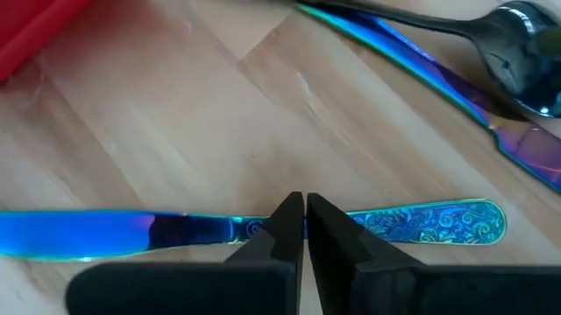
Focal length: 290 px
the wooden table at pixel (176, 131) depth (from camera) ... 12.5 cm
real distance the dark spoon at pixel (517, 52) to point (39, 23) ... 20.0 cm
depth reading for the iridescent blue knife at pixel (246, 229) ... 11.9 cm
